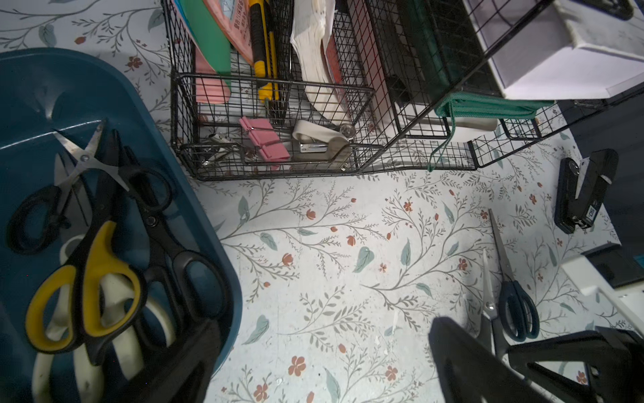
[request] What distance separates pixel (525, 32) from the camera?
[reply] 6.0 inches.
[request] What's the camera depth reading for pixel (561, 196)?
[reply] 15.7 inches.
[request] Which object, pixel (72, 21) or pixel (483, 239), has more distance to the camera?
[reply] Pixel (483, 239).
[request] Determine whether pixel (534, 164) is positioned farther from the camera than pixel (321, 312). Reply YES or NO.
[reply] YES.
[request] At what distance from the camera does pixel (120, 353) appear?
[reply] 6.7 inches.
